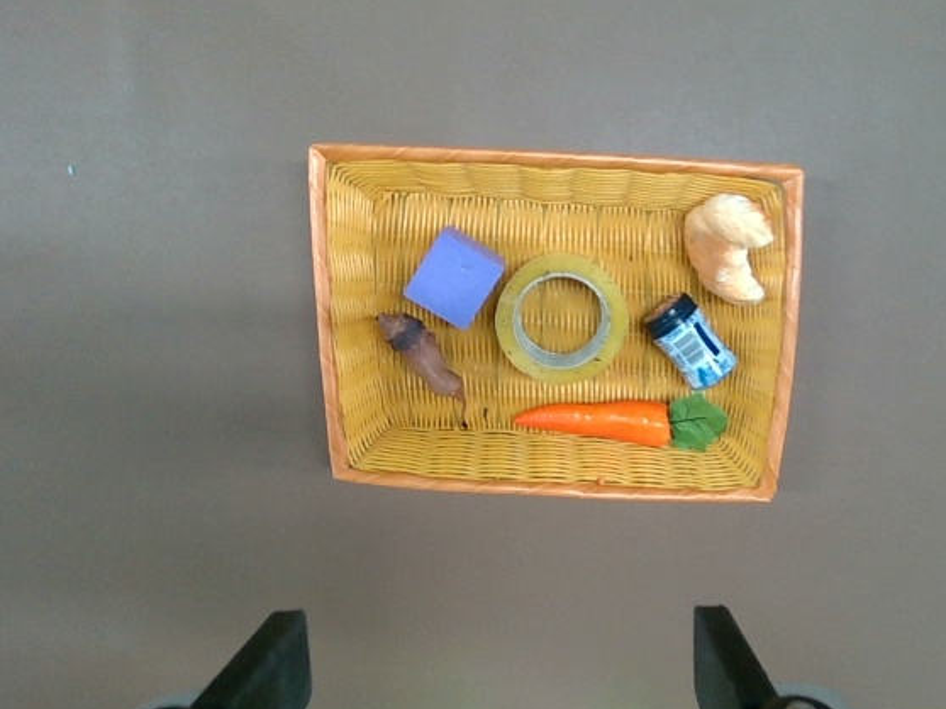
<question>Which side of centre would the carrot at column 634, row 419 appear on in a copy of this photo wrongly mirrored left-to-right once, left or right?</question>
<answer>left</answer>
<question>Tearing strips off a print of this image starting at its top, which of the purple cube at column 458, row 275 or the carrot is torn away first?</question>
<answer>the purple cube</answer>
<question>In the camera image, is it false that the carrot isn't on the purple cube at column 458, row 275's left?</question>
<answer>no</answer>
